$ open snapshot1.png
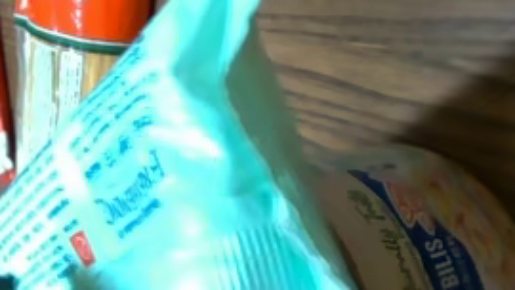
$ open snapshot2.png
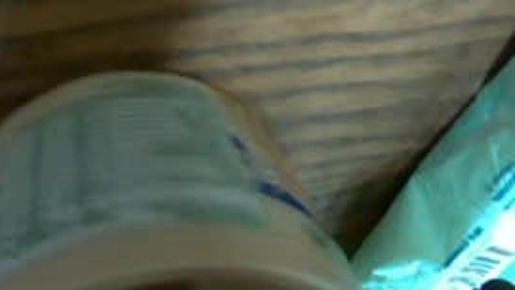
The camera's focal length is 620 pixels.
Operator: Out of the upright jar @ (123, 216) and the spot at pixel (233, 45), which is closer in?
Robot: the upright jar @ (123, 216)
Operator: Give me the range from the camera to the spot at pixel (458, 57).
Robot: about 13.6 cm
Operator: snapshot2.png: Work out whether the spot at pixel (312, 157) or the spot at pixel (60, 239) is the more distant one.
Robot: the spot at pixel (312, 157)
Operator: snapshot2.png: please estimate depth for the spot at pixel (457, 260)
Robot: about 13.8 cm
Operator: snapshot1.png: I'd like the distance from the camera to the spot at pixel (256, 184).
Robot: about 8.0 cm
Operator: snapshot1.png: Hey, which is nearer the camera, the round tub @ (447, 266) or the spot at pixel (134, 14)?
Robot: the round tub @ (447, 266)
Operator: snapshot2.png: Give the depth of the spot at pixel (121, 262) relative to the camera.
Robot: about 7.1 cm
